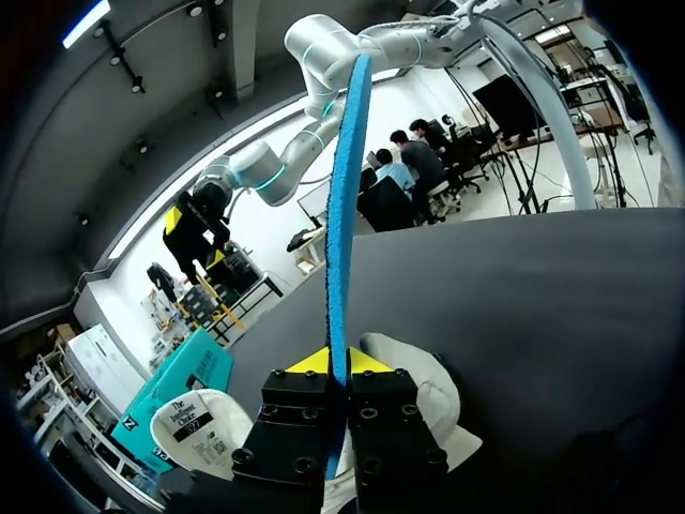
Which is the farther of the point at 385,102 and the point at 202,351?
the point at 385,102

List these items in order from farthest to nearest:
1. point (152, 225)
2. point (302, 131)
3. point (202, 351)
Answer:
point (152, 225)
point (302, 131)
point (202, 351)

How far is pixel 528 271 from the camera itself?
0.206m

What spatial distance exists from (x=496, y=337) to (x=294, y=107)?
372.7 cm

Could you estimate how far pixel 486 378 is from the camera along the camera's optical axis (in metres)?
0.152

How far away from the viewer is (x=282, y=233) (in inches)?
123.10

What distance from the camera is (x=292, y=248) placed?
2.848 meters

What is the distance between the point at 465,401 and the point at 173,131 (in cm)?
381.1

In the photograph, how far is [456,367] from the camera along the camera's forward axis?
0.610ft

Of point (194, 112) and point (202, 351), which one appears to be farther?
point (194, 112)

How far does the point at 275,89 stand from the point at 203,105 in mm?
1135

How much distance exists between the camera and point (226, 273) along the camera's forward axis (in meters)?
2.200

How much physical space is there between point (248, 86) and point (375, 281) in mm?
3331

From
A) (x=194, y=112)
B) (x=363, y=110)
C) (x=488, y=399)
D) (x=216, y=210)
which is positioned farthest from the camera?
(x=194, y=112)

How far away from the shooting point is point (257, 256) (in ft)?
9.925

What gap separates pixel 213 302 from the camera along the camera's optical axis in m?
2.477

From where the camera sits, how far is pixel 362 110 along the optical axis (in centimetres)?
6.9

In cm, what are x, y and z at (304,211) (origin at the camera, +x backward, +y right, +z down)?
(-314.1, -51.5, -72.5)

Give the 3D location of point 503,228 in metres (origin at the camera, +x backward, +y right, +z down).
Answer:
(-0.310, 0.277, -0.058)

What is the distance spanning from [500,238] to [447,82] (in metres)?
5.322

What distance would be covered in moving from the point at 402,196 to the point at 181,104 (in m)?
3.148

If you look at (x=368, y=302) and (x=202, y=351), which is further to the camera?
(x=202, y=351)

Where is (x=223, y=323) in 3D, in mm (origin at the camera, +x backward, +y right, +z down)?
(-2930, -1731, 905)
